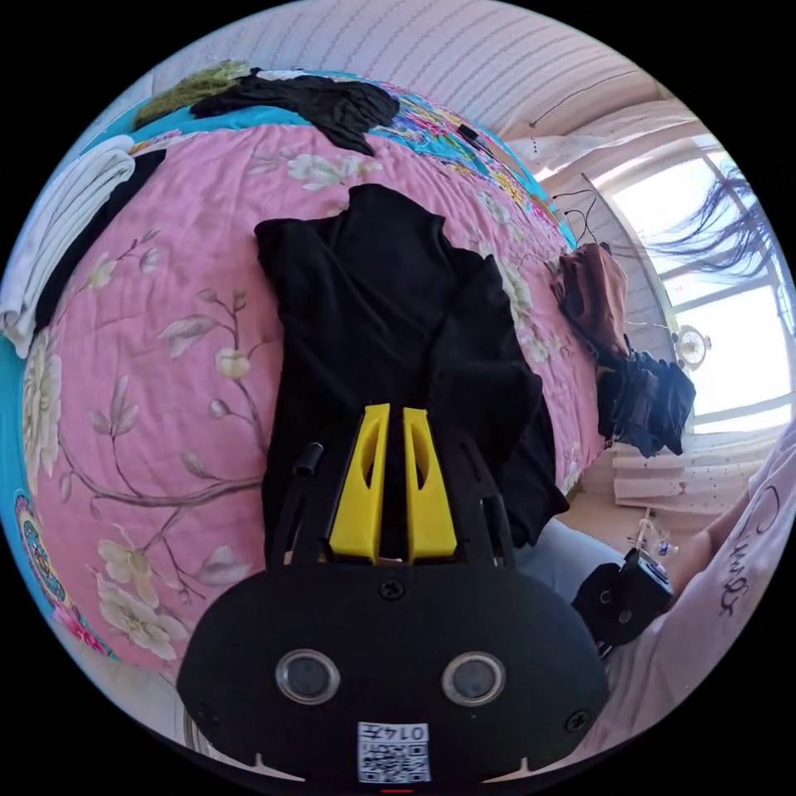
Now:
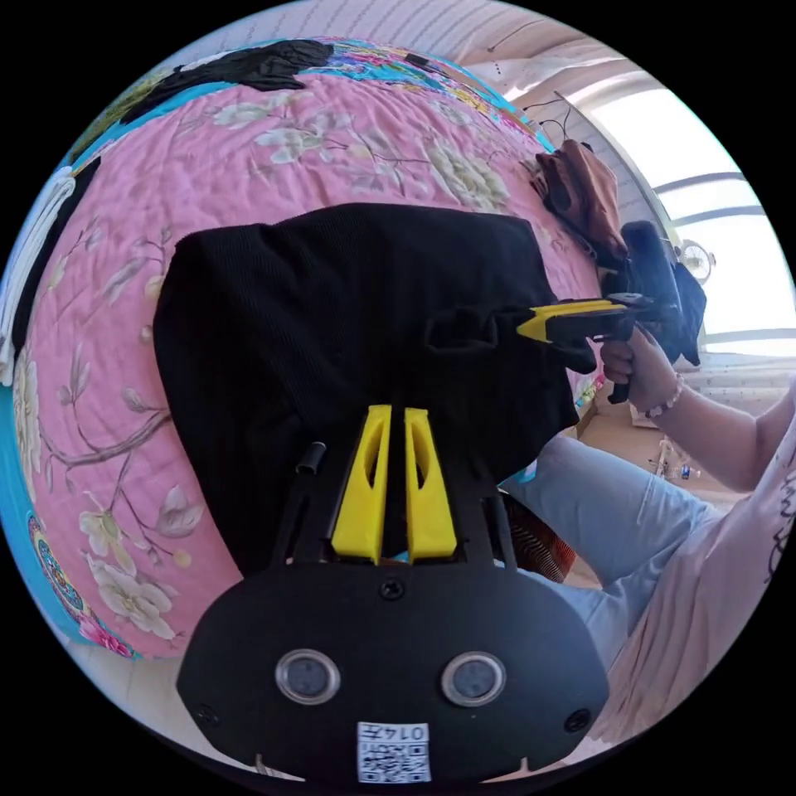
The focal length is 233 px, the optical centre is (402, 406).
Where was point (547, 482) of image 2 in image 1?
[530, 557]
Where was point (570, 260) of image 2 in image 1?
[574, 365]
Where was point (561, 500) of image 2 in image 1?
[539, 576]
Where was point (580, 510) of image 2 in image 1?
[555, 585]
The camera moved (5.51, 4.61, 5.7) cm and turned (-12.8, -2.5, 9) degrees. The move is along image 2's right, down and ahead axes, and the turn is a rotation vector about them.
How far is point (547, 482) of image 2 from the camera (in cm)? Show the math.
In image 1: (530, 557)
Lens distortion: too large to triangulate
Depth ≈ 43.3 cm
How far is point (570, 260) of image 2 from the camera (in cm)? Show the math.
In image 1: (574, 365)
Lens distortion: too large to triangulate
Depth ≈ 39.1 cm
